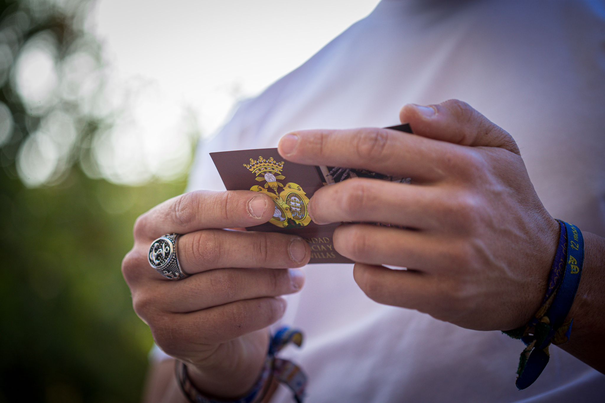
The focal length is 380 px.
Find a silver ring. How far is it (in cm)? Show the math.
Pixel: (166, 257)
Opposite edges: (159, 237), (173, 279)
Apparent size = sqrt((173 - 159)^2 + (279 - 237)^2) = 44 px
Real size: about 2.4 cm
Depth = focal length * real size / apparent size = 380 * 2.4 / 44 = 20.7 cm
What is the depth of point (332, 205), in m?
0.16
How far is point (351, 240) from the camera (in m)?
0.16
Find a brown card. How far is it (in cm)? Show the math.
Pixel: (292, 191)
Opposite edges: (210, 155), (408, 182)
Apparent size = sqrt((408 - 210)^2 + (182 - 155)^2) = 200 px
Real size: about 9.5 cm
Depth = focal length * real size / apparent size = 380 * 9.5 / 200 = 18.1 cm
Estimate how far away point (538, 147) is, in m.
0.25
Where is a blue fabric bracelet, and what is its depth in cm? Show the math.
Pixel: (552, 308)
Opposite edges: (521, 389), (579, 229)
Apparent size = sqrt((579 - 521)^2 + (389 - 229)^2) = 170 px
Real size: about 7.5 cm
Depth = focal length * real size / apparent size = 380 * 7.5 / 170 = 16.8 cm
